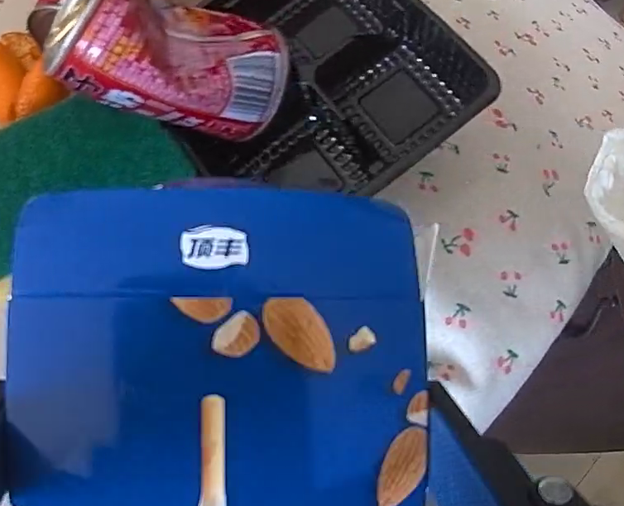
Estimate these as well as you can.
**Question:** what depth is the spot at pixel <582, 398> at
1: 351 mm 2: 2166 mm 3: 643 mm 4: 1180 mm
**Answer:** 1

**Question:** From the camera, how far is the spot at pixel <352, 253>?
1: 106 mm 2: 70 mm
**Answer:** 1

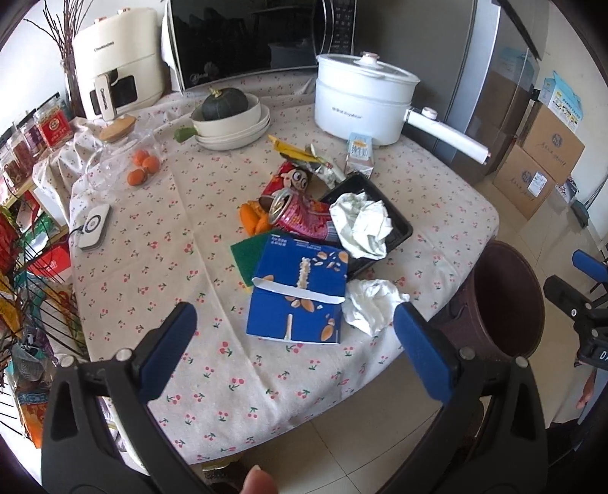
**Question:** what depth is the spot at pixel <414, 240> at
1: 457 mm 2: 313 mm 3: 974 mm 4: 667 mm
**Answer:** 2

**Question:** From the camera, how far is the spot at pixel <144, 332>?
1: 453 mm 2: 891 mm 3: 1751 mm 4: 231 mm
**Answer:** 4

